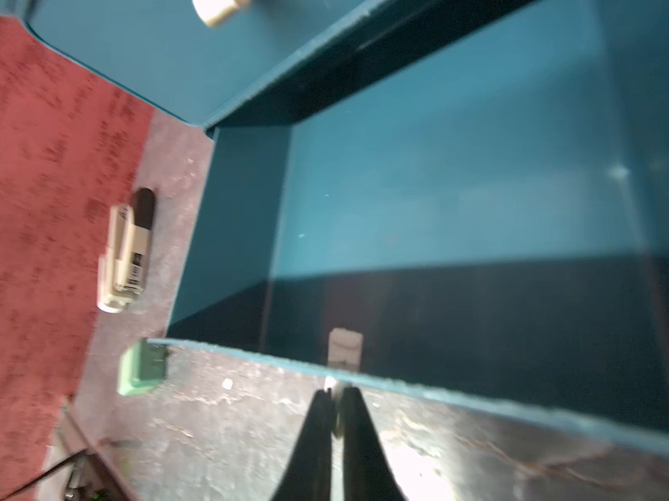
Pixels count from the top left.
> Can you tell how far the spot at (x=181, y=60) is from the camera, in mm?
120
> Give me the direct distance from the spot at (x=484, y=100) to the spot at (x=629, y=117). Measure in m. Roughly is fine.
0.05
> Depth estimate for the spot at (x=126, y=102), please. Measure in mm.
579
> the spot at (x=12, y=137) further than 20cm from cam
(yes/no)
Yes.
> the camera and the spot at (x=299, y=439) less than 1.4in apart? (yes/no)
No.
